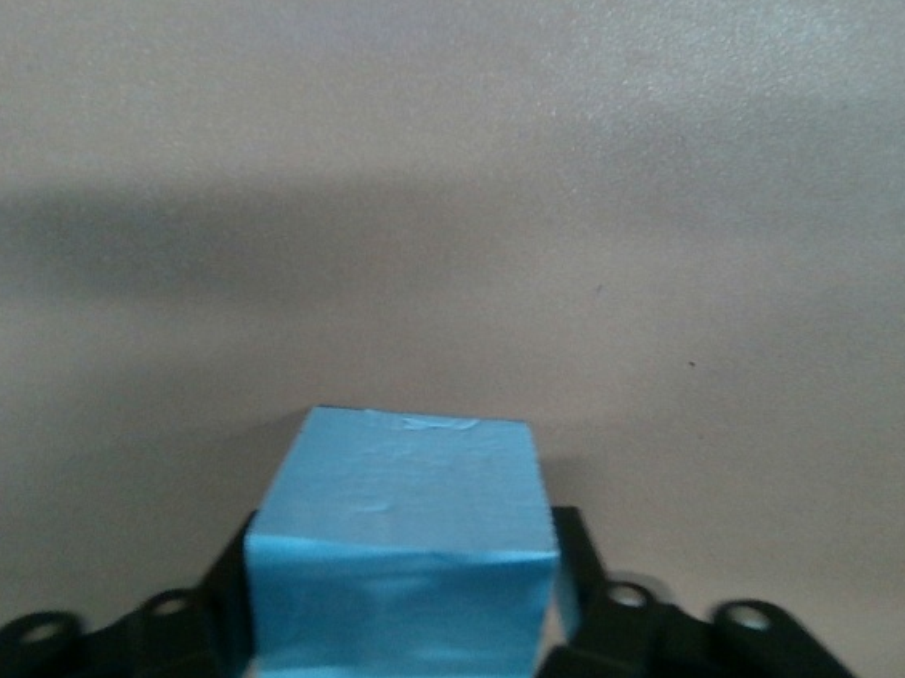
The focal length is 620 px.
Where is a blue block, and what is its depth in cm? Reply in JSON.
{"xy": [401, 545], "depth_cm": 11.9}
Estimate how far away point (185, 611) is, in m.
0.110
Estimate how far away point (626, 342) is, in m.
0.168
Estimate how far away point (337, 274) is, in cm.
16.2
